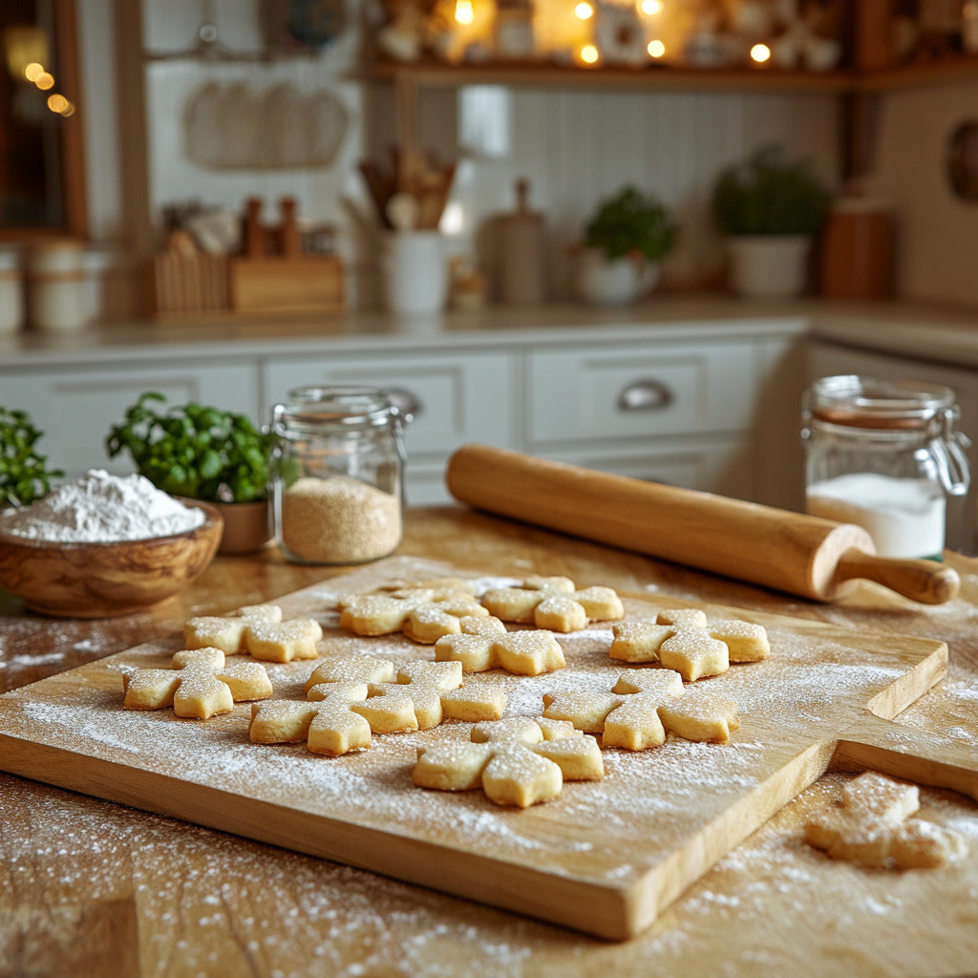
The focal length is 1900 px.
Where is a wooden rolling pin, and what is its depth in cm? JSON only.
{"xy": [688, 527], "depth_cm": 137.1}
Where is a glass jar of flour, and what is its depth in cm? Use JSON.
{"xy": [885, 459], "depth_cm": 139.6}
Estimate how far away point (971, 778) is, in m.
1.035
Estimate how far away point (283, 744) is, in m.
1.065
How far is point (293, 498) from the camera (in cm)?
138.0
